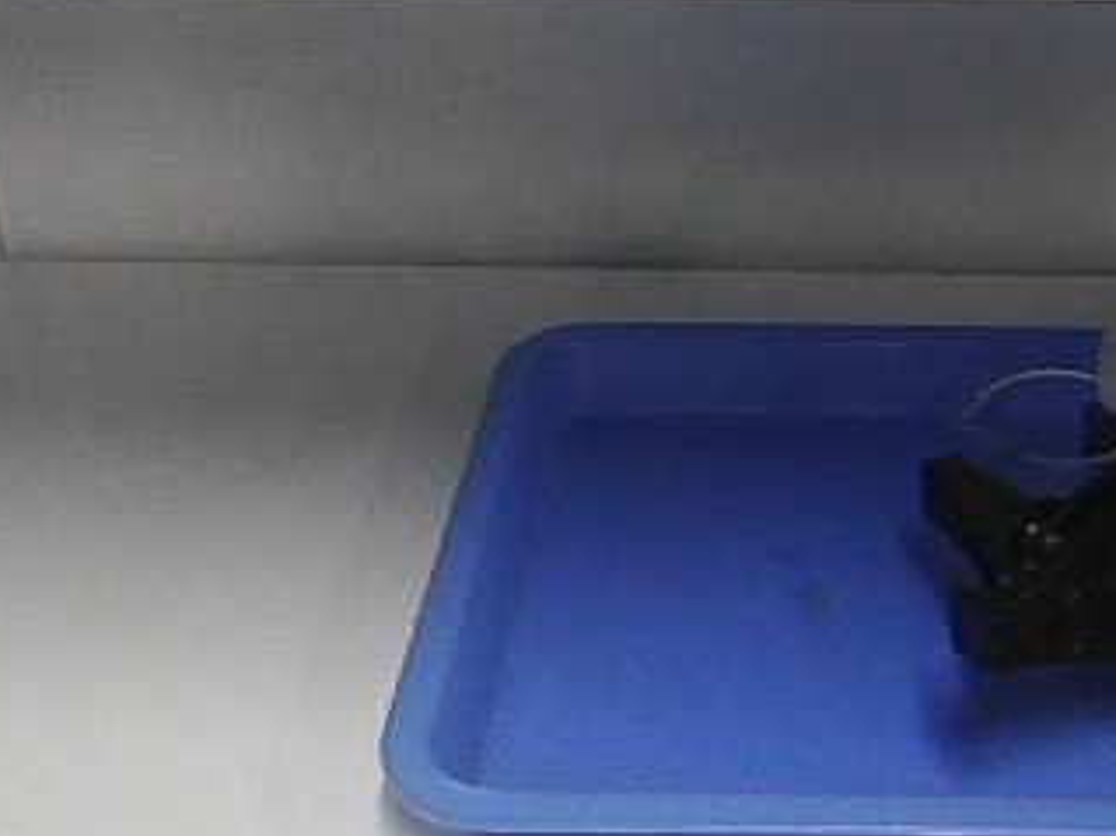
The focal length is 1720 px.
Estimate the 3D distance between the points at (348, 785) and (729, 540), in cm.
16.1
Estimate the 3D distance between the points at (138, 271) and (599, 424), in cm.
27.1
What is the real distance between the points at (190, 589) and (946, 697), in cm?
26.7
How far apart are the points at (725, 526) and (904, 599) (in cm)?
7.6
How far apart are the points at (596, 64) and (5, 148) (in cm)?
28.3
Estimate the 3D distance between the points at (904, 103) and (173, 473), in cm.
35.1
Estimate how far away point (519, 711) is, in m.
0.54
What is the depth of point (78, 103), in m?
0.80
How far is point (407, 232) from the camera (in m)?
0.82
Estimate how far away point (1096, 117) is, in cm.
78.5
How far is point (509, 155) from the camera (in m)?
0.80
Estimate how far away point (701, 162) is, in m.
0.80
